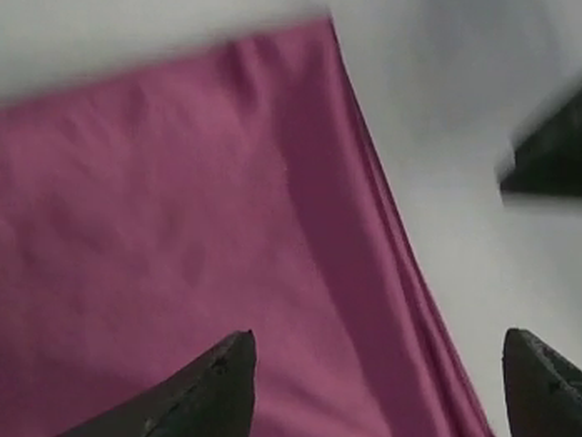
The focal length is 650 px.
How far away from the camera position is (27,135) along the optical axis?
0.261 m

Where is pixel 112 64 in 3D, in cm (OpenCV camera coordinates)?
(-6.9, -6.1, 27.5)

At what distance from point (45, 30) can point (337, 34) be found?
0.401 ft

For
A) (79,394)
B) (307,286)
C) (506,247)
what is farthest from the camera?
(506,247)

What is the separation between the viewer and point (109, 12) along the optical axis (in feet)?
0.903

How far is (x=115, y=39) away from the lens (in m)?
0.276

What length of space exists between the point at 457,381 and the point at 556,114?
0.147 meters

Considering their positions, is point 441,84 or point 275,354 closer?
point 275,354

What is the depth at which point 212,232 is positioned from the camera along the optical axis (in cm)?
28.1

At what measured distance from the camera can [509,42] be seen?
0.342m

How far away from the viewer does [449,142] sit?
0.327 metres

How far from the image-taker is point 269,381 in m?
0.288

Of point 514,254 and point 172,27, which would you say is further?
point 514,254

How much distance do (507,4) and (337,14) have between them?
3.97 inches

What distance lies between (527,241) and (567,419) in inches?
10.31

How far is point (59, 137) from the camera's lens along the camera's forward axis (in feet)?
0.869

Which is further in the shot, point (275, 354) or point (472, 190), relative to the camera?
point (472, 190)

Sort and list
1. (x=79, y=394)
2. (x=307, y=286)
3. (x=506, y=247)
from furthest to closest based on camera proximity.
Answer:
1. (x=506, y=247)
2. (x=307, y=286)
3. (x=79, y=394)

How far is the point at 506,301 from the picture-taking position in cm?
33.5

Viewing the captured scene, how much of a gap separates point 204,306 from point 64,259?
0.056 metres

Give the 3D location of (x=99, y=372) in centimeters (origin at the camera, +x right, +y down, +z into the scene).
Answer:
(-7.4, 6.0, 26.3)

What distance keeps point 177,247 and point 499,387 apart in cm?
18.3

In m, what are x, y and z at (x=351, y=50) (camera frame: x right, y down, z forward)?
(0.029, -0.079, 0.311)
